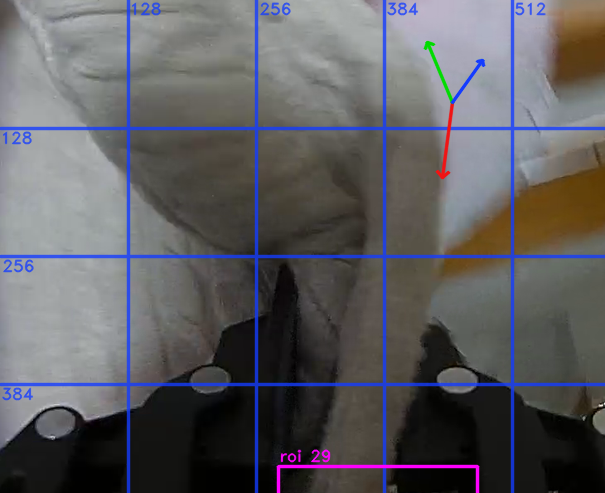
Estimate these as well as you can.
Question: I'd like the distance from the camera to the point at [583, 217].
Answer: 163.3 cm

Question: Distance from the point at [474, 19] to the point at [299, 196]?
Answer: 32.4 cm

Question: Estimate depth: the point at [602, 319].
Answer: 305.2 cm

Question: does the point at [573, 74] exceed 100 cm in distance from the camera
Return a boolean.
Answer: false

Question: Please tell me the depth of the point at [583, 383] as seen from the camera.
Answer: 330.6 cm

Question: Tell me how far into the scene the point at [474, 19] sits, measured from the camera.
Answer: 35.2 cm

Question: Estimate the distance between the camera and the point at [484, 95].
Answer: 41.2 cm

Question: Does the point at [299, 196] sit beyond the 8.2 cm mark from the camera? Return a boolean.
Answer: true

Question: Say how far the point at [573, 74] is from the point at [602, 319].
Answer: 307.6 cm

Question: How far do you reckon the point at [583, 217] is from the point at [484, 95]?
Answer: 148.3 cm

